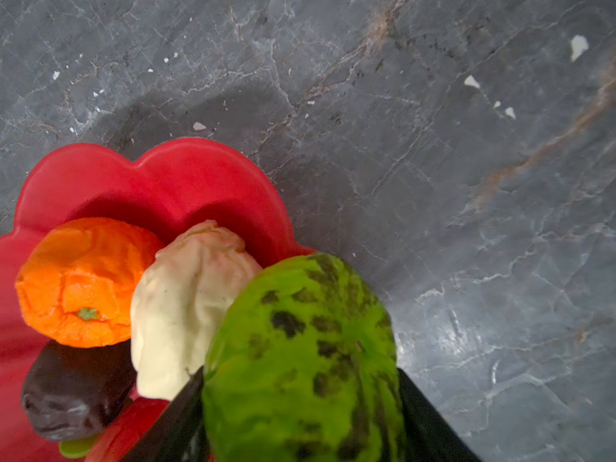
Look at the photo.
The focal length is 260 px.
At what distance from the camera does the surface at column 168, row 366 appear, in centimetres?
The depth is 10.7 centimetres.

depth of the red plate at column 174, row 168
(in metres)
I'd say 0.131 metres.

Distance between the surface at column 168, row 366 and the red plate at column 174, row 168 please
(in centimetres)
It comes to 8.7 centimetres.

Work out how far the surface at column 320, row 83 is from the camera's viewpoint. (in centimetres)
Approximately 15.4 centimetres.

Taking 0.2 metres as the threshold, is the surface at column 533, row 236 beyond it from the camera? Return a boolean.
false

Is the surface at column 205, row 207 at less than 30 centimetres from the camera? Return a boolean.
true

